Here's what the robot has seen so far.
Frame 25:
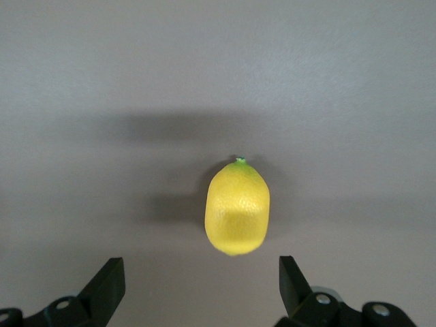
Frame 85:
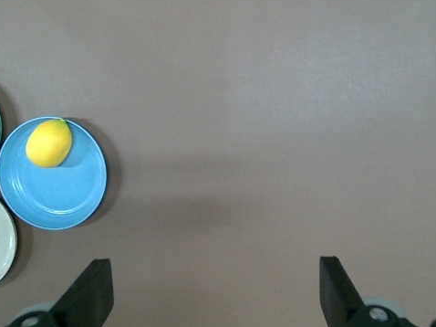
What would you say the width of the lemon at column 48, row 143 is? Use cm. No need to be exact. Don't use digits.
Eight centimetres.
